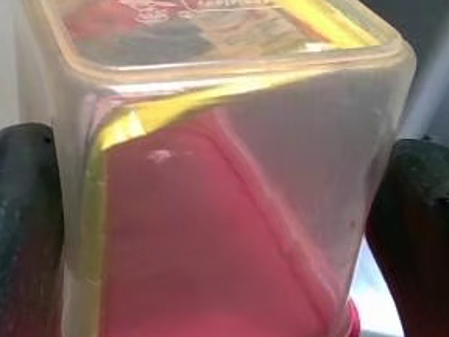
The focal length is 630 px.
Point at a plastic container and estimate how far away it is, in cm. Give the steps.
Position in the image: (219, 89)
Edges: (60, 168), (389, 149)
Apparent size = √((389 − 60)² + (168 − 149)²) = 330 px
Real size ≈ 4.6 cm
Depth = focal length × real size / apparent size = 630 × 4.6 / 330 = 8.8 cm
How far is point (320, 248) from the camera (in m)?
0.096
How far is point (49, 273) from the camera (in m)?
0.082
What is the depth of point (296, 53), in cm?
8.7
